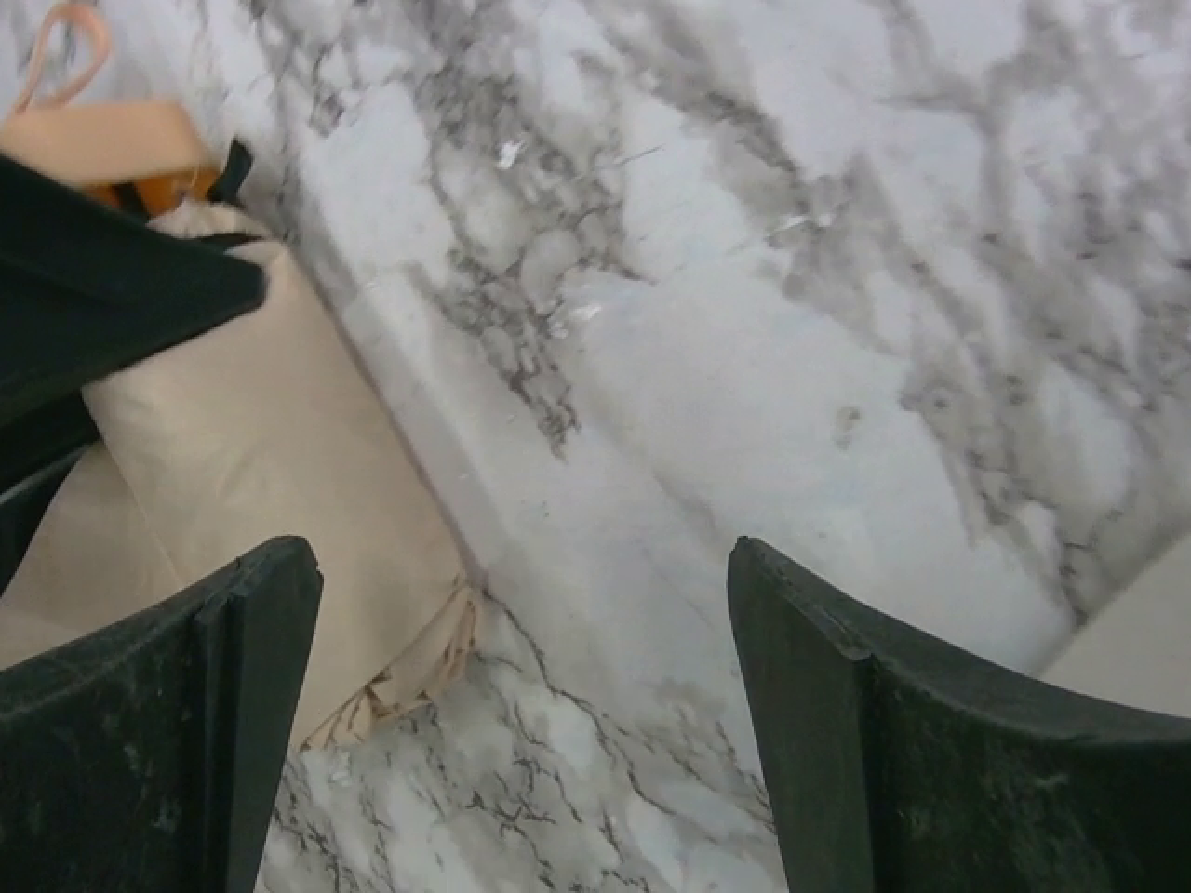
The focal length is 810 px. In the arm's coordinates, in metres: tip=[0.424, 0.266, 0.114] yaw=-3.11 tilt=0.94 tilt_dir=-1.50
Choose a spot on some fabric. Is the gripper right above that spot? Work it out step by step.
Fabric: pixel (250, 451)
Spot straight below the gripper: (549, 532)
Error right in the picture: about -0.070 m
Error up in the picture: about 0.023 m
Picture right, in the arm's axes = (cos(yaw), sin(yaw)) = (cos(-3.11), sin(-3.11)) = (-1.000, -0.032)
Picture up, in the arm's axes = (-sin(yaw), cos(yaw)) = (0.032, -1.000)
Move = error right * picture right + error up * picture up = -0.070 * (-1.000, -0.032) + 0.023 * (0.032, -1.000) = (0.071, -0.021) m
New position = tip + move = (0.424, 0.266) + (0.071, -0.021) = (0.495, 0.245) m
Distance to move = sqrt(0.071^2 + (-0.021)^2) = 0.074 m
Lined up (within 0.02 m)? 0.074 >= 0.02, so no
